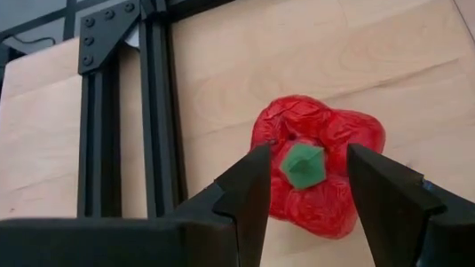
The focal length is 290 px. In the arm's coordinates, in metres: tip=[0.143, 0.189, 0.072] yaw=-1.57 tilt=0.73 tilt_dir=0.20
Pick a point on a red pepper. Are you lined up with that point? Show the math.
Red pepper: pixel (310, 168)
Where the gripper would land if lowered vertically: (310, 167)
Error right in the image ≈ -0.001 m
Error up in the image ≈ 0.000 m
Image right, in the arm's axes = (cos(yaw), sin(yaw)) = (cos(-1.57), sin(-1.57)) = (0.001, -1.000)
Image up, in the arm's axes = (-sin(yaw), cos(yaw)) = (1.000, 0.001)
Move = error right × image right + error up × image up = -0.001 × (0.001, -1.000) + 0.000 × (1.000, 0.001) = (0.000, 0.001) m
Target = tip + move = (0.143, 0.189) + (0.000, 0.001) = (0.143, 0.190) m
Length of the move = √(0.000² + 0.001²) = 0.001 m
Lined up (within 0.02 m)? 0.001 < 0.02, so yes
